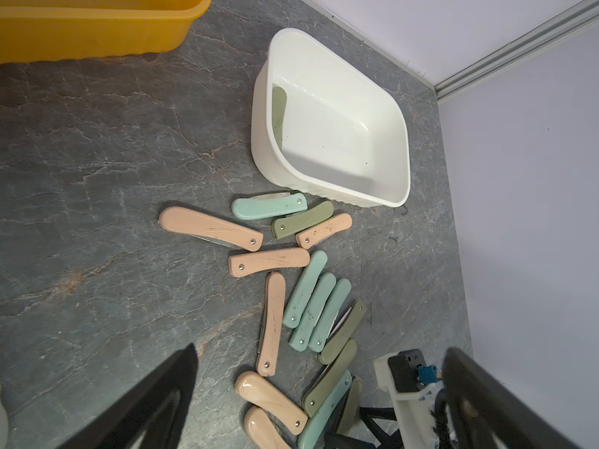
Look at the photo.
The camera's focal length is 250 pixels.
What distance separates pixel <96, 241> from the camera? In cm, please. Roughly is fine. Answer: 21 centimeters
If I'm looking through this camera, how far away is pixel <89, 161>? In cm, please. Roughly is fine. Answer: 21 centimeters
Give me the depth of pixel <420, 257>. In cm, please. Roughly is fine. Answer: 49 centimeters
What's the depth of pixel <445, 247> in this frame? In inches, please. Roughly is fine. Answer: 22 inches
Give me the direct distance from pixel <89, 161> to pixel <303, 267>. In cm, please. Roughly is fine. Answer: 23 centimeters
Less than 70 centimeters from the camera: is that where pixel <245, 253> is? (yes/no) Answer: Yes
